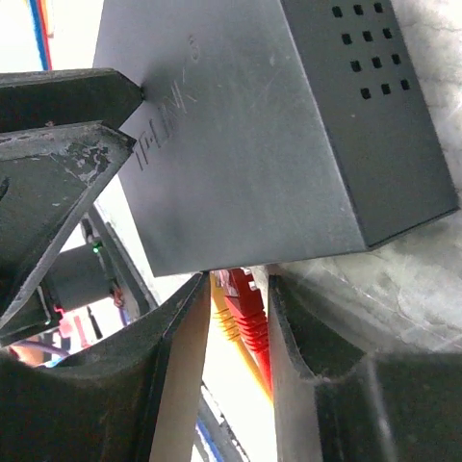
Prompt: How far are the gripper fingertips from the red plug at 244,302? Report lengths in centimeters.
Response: 0.8 cm in a straight line.

